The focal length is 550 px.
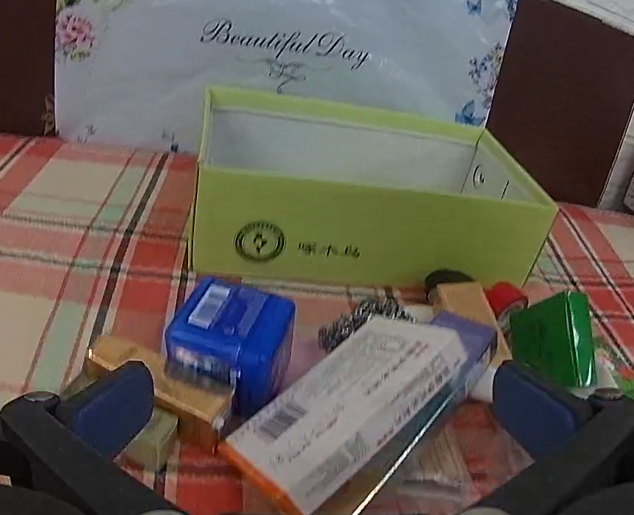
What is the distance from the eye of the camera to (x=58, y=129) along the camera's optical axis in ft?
1.77

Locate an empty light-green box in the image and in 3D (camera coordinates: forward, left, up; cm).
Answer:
(367, 213), at (37.6, -3.5, 3.0)

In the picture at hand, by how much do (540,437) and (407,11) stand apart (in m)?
0.51

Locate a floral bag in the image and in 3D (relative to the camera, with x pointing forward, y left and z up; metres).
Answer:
[272,29], at (0.514, 0.045, 0.228)

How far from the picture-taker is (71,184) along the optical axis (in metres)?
0.46

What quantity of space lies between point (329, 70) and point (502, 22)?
20.2 centimetres

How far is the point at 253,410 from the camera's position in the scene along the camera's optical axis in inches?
11.17

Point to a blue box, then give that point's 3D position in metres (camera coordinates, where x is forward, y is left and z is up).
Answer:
[231, 341], at (0.268, 0.042, -0.042)

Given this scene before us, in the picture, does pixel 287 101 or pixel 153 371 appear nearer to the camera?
pixel 153 371

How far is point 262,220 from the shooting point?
369mm

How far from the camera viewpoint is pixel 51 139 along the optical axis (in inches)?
20.90

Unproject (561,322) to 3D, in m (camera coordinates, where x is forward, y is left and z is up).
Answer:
(0.307, -0.148, -0.041)

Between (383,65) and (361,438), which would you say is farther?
(383,65)

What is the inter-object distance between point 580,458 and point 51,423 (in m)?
0.09

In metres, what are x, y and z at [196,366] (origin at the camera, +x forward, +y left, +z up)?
(0.275, 0.062, -0.057)

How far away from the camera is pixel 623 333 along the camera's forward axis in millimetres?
433

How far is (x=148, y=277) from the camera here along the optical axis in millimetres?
376

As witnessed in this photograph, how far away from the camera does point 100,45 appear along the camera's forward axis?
49.6 cm

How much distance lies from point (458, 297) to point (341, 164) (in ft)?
0.70

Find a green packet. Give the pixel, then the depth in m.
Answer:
(555,338), 0.310 m

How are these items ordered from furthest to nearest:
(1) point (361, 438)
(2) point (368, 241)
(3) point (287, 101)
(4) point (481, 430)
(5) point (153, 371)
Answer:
(3) point (287, 101) > (2) point (368, 241) > (4) point (481, 430) > (5) point (153, 371) > (1) point (361, 438)
